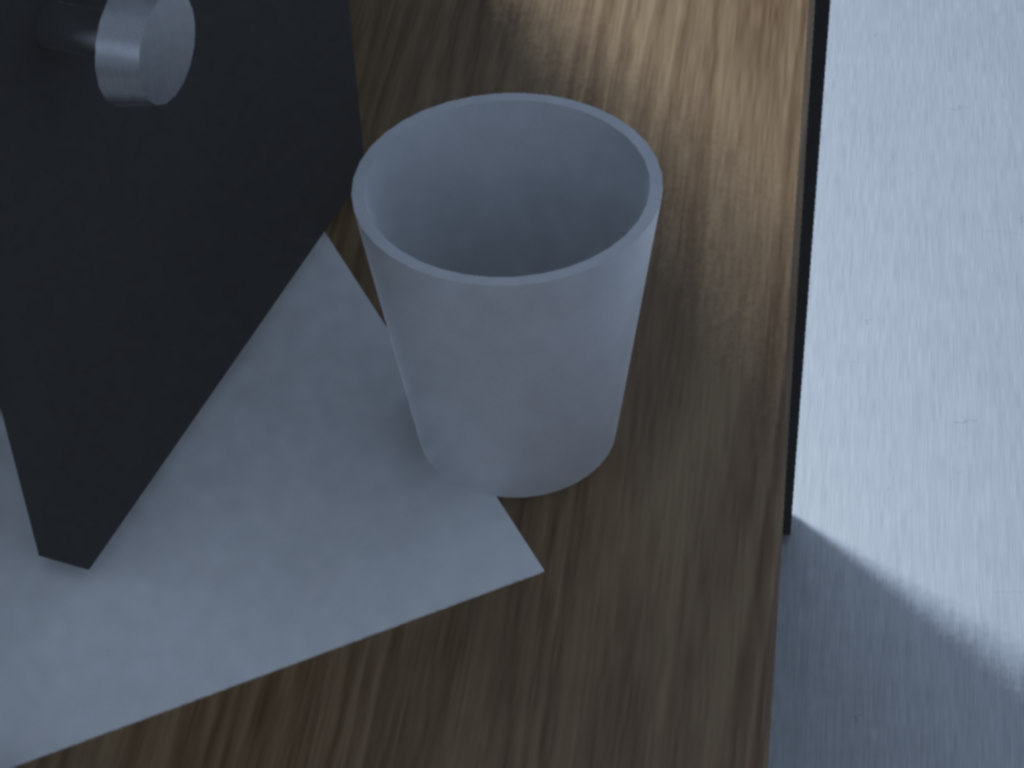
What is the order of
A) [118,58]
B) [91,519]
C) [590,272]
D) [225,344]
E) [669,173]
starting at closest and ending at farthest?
[118,58]
[590,272]
[91,519]
[225,344]
[669,173]

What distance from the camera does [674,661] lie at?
0.526 meters

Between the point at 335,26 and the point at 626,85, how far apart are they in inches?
4.52

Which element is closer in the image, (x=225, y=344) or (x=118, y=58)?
(x=118, y=58)

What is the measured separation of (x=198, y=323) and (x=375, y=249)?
7.7 cm

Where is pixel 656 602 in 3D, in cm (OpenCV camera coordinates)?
(3.5, 5.2, 53.9)

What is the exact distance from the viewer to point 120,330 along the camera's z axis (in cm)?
53.5

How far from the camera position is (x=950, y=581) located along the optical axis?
145.5 centimetres

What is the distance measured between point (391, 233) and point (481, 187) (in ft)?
0.098

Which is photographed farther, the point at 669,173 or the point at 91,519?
the point at 669,173

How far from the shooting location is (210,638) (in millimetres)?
535

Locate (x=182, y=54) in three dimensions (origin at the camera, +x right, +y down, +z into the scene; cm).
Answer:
(-6.9, -6.9, 47.1)

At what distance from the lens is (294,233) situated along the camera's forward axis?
2.037ft

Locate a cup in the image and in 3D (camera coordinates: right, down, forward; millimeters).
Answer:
[520,342], at (2, -10, 519)

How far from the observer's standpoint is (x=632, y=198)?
1.791 ft

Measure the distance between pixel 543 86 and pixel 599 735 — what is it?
252mm

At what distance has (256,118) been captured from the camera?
1.904 feet

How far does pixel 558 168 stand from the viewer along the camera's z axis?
1.846ft
